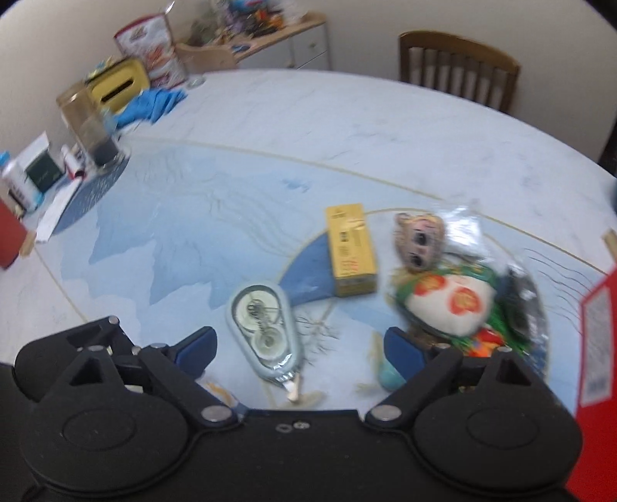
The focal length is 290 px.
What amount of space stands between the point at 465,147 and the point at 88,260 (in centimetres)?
52.0

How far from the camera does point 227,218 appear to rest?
0.296 m

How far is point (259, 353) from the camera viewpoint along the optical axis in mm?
199

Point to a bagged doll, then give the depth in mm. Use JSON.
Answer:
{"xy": [440, 286], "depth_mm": 178}

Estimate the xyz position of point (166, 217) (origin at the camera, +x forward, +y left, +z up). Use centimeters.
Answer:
(31.2, 16.3, 5.5)

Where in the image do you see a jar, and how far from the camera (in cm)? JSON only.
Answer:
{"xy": [89, 124], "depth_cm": 33.4}

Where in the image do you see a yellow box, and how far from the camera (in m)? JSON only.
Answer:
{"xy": [350, 251], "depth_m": 0.215}

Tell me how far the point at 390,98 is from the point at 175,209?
380 mm

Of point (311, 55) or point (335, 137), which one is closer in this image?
point (335, 137)

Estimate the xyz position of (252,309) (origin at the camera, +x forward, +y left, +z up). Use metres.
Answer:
(0.222, 0.039, -0.036)

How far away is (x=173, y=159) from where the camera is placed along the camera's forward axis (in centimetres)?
38.6

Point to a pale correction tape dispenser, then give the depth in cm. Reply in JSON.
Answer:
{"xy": [266, 332], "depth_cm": 20.9}

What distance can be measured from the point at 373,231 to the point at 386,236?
0.044 ft

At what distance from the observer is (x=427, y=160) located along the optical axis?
31.3 cm

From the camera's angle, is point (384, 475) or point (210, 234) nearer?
point (384, 475)

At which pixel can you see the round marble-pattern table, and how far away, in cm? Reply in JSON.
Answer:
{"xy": [309, 128], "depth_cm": 37.8}

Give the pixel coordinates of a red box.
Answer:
[598, 336]

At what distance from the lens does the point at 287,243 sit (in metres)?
0.267

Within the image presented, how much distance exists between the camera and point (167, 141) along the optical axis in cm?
42.4

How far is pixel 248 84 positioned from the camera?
20.44 inches

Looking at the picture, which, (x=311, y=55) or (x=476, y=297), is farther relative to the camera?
(x=311, y=55)

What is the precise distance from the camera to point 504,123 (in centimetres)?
35.7

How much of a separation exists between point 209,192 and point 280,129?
5.85 inches
